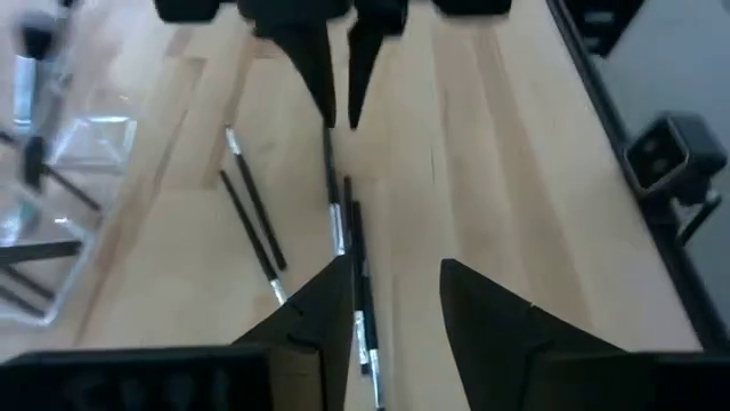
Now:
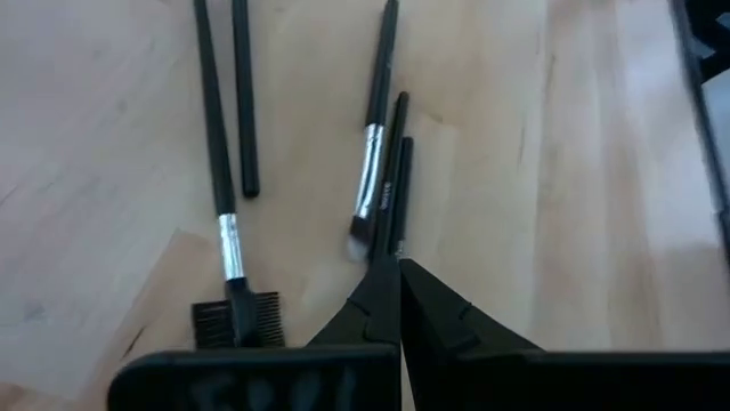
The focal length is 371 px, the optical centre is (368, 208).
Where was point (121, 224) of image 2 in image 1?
[231, 302]
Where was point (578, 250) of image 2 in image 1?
[488, 220]
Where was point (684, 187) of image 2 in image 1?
[577, 138]
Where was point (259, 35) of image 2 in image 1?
[260, 183]
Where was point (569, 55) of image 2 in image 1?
[459, 87]
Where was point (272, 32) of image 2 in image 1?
[265, 178]
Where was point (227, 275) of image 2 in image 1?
hidden
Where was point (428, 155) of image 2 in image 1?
[371, 205]
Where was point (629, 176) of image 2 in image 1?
[523, 152]
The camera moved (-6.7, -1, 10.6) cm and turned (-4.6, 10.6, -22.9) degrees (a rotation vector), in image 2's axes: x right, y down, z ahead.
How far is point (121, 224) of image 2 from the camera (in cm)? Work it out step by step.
Match in image 1: (231, 302)
Lens distortion: small
Corrected for the turn = (231, 302) rotated by (4.6, -10.6, 22.9) degrees = (127, 199)
Parallax in y = 199 − 224 = -25 px
Pixels from centre = 199 − 208 = -9 px
Depth = (focal length × move down − pixels from centre × move ahead) / parallax = (371 × (-1) − (-9) × 10.6) / (-25) = (-371 − (-95.4)) / (-25) = -275.6 / (-25) = 11.0 cm
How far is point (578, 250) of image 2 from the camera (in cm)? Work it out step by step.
Match in image 1: (488, 220)
Lens distortion: small
Corrected for the turn = (488, 220) rotated by (4.6, -10.6, 22.9) degrees = (409, 222)
Parallax in x = 409 − 578 = -169 px
Pixels from centre = 409 − 368 = 41 px
Depth = (focal length × move right − pixels from centre × move ahead) / parallax = (371 × (-6.7) − 41 × 10.6) / (-169) = (-2485.7 − 434.6) / (-169) = -2920.3 / (-169) = 17.3 cm
